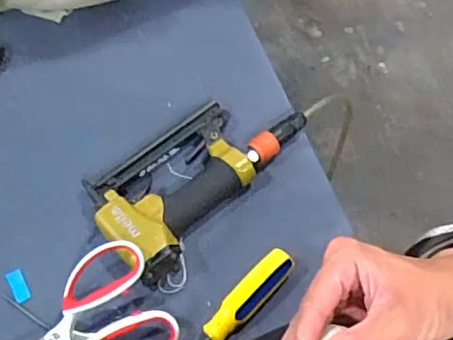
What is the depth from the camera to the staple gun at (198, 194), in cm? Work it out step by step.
Edge pixels: (299, 111), (163, 288)
Actual span across the view ~ 24.2 cm
Span in the image = sqrt((299 - 163)**2 + (288 - 111)**2) = 223 px
Focal length ~ 560 px
Depth = focal length * actual span / span in the image = 560 * 24.2 / 223 = 60.8 cm
